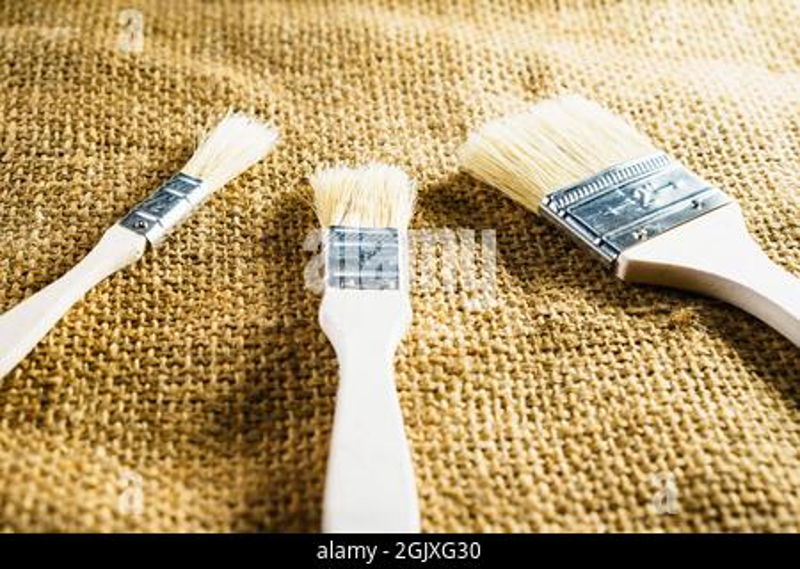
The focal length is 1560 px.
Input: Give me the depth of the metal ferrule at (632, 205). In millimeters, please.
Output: 450
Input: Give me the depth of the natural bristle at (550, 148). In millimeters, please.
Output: 470
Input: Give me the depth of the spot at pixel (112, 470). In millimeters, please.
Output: 395
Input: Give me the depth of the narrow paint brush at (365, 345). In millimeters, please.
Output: 408
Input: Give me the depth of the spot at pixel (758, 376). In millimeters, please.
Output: 423
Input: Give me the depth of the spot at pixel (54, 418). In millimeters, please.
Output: 406
